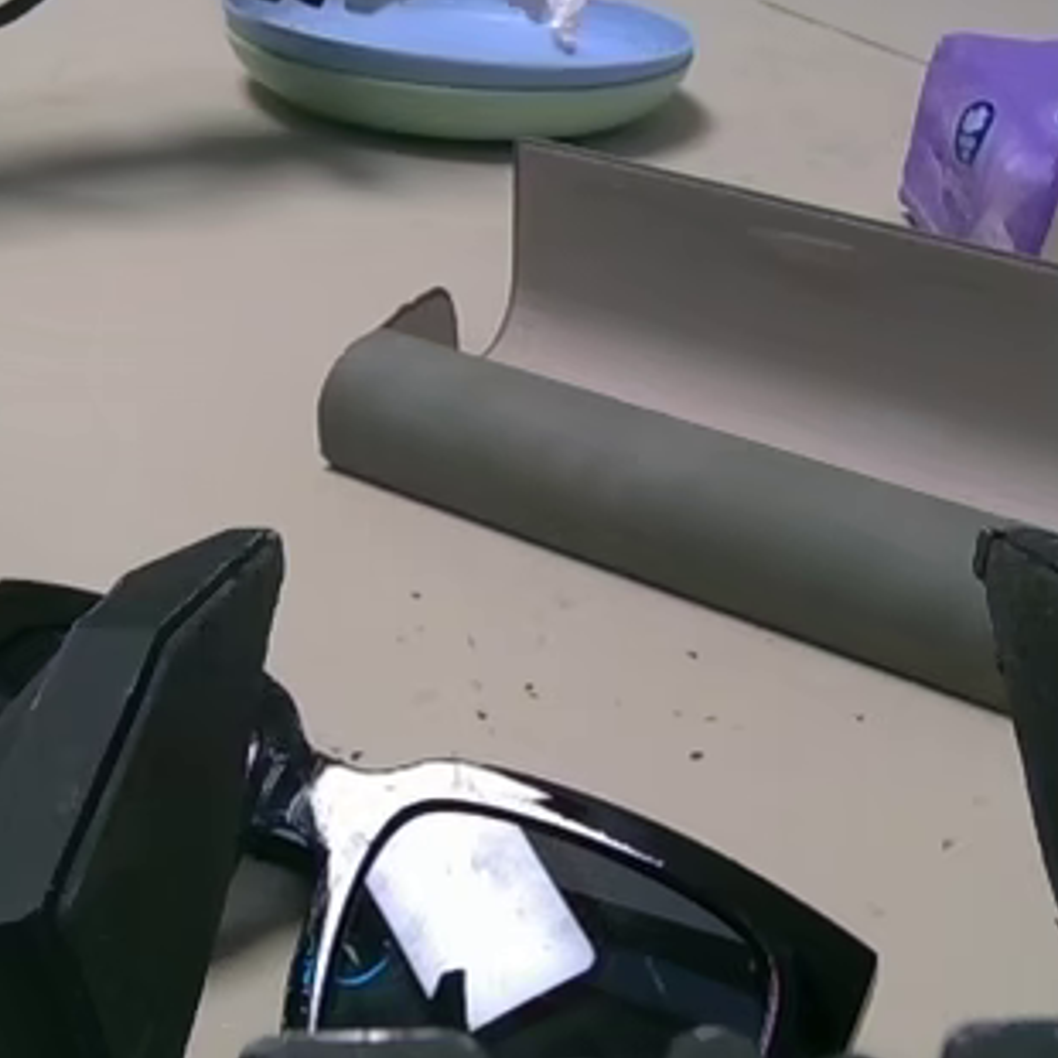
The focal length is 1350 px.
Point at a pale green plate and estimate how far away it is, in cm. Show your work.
Pixel: (377, 104)
Edges: (257, 80), (645, 113)
Apparent span = sqrt((645 - 257)^2 + (113 - 80)^2) = 389 px
Physical span: about 14.4 cm
Distance from the camera = focal length * physical span / apparent span = 1350 * 14.4 / 389 = 50.0 cm
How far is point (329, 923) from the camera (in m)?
0.160
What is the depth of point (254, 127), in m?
0.488
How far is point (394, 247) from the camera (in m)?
0.398
